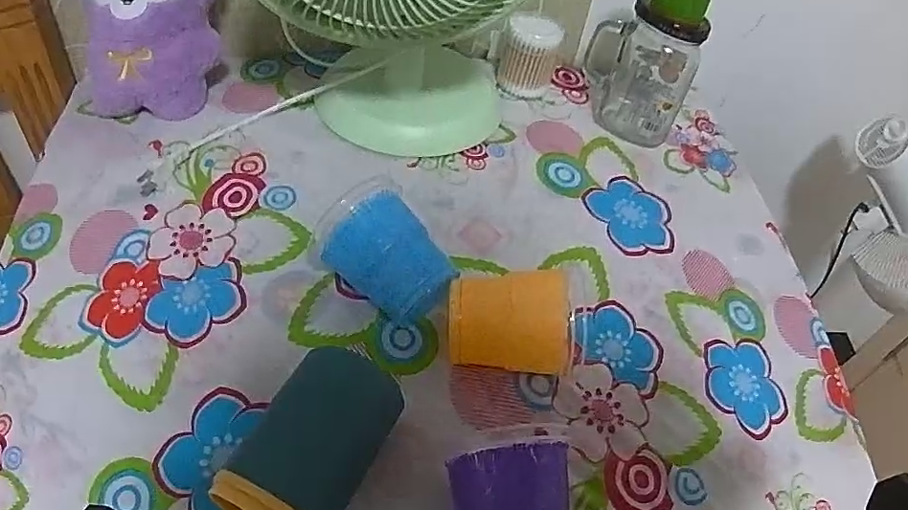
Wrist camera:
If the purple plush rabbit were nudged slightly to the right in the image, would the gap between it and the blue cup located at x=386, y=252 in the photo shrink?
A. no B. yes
B

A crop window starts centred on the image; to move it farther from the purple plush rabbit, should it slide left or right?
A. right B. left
A

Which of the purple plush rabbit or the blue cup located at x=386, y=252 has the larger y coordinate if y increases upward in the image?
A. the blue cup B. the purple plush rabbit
B

